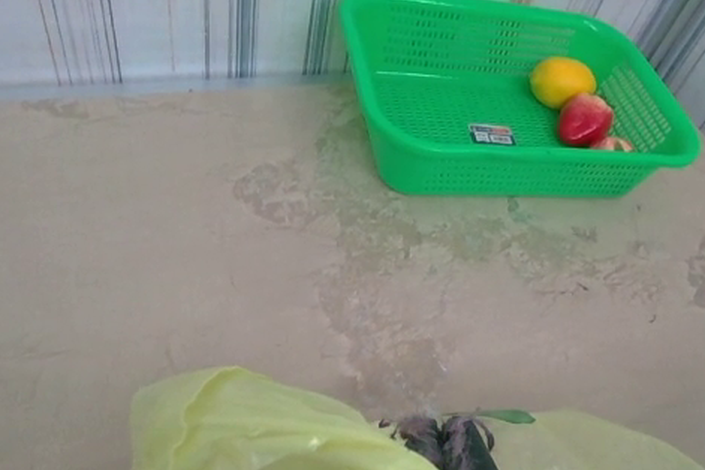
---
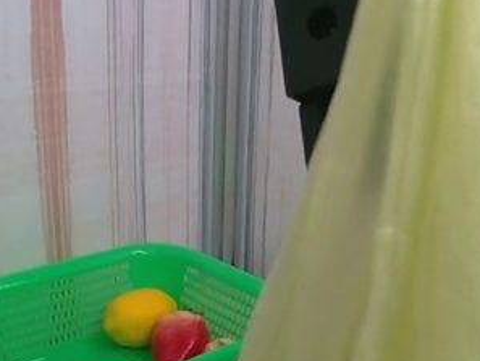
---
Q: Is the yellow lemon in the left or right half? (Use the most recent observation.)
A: Left
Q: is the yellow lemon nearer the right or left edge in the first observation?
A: Right
